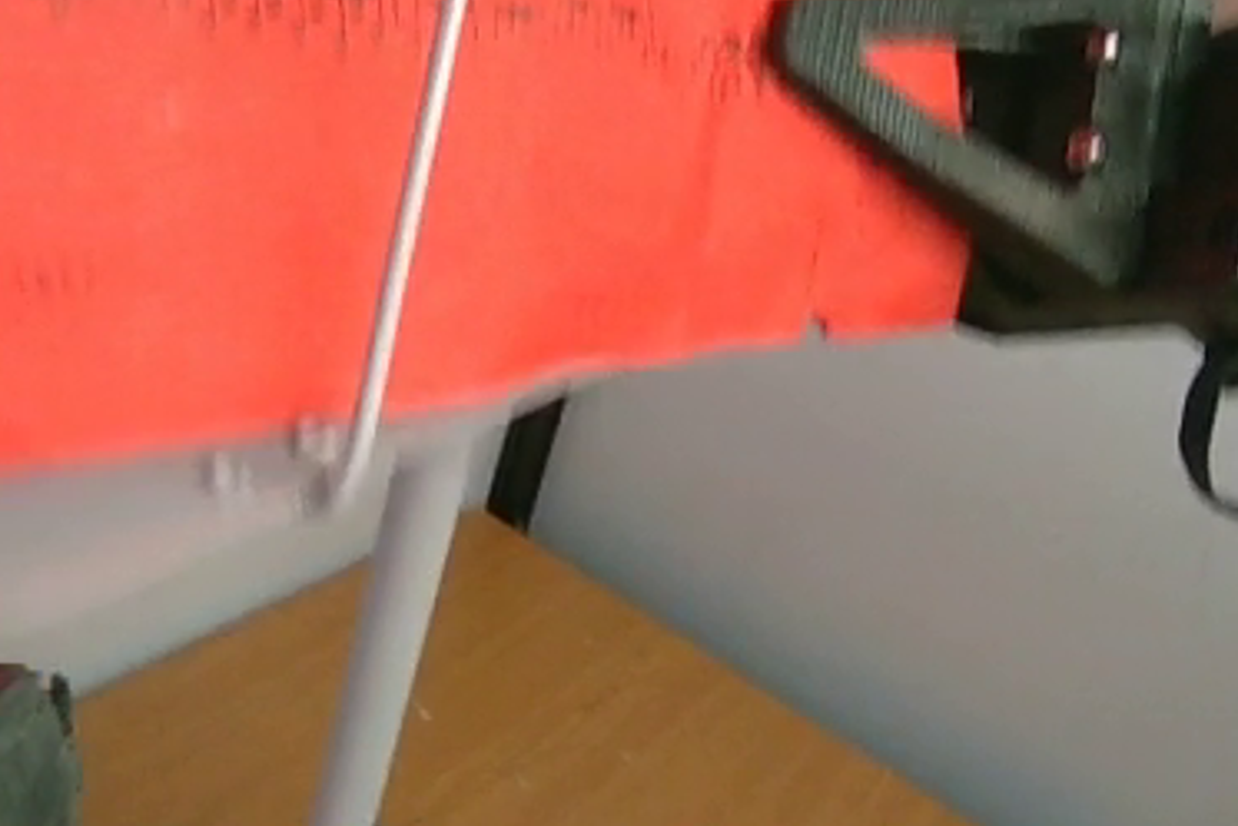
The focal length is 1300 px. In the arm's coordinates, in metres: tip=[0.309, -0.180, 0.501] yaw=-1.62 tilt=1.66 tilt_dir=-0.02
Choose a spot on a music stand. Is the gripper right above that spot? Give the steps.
Music stand: at (396, 598)
Where the gripper would land: below the image
Gap right in the image ~ -0.035 m
Gap up in the image ~ 0.213 m
Image right, in the arm's axes = (cos(yaw), sin(yaw)) = (cos(-1.62), sin(-1.62)) = (-0.049, -0.999)
Image up, in the arm's axes = (-sin(yaw), cos(yaw)) = (0.999, -0.049)
Move = gap right * image right + gap up * image up = -0.035 * (-0.049, -0.999) + 0.213 * (0.999, -0.049) = (0.215, 0.025) m
Goal = tip + move = (0.309, -0.180) + (0.215, 0.025) = (0.524, -0.155) m
Length of the move = sqrt(0.215**2 + 0.025**2) = 0.216 m
Lined up (within 0.02 m)? 0.216 >= 0.02, so no
